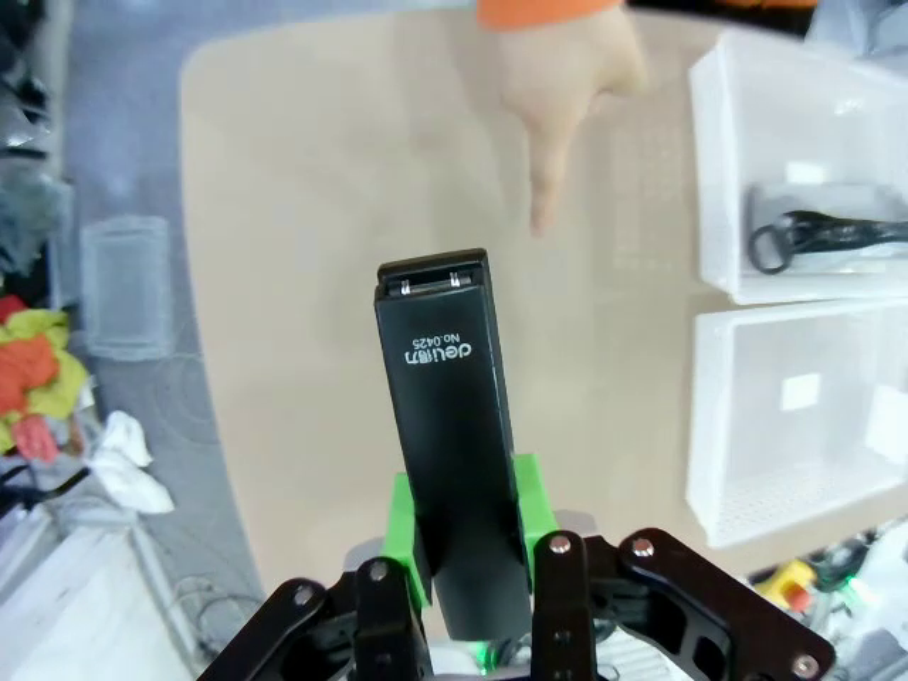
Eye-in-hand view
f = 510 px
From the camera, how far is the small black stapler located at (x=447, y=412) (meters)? approx. 0.129 meters
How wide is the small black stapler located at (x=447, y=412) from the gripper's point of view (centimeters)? approx. 2.8 centimeters
